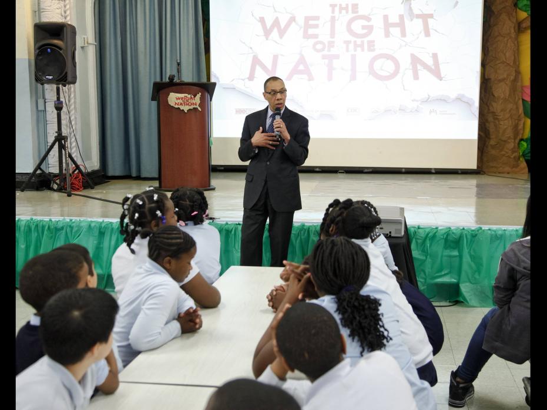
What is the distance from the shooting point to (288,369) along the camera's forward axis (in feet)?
3.62

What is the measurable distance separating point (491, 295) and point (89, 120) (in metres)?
5.00

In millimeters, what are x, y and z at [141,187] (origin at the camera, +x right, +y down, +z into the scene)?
(-1472, -193, 6628)

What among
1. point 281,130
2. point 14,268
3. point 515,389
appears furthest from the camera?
point 281,130

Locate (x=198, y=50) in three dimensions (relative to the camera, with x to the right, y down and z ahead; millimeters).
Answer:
(-950, -1948, 7519)

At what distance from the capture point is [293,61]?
725 centimetres

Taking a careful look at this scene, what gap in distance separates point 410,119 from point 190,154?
2870mm

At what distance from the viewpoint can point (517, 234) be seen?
3520 millimetres

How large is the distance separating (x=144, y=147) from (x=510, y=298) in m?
5.85

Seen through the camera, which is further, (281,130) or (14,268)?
(281,130)

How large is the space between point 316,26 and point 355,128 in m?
1.32

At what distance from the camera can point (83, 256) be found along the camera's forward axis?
1.32 metres

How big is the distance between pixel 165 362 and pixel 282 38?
245 inches

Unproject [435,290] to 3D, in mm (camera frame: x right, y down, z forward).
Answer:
(997, 527, 3672)

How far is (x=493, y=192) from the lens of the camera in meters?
5.91

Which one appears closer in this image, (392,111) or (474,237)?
(474,237)

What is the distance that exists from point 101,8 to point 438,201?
185 inches

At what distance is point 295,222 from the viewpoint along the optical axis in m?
3.74

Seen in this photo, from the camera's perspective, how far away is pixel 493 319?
2.25 m

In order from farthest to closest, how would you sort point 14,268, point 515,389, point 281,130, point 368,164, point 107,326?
point 368,164
point 281,130
point 515,389
point 107,326
point 14,268

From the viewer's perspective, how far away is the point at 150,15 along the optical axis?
734 cm

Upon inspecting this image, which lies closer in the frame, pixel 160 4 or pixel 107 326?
pixel 107 326

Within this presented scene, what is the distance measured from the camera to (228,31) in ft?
24.1
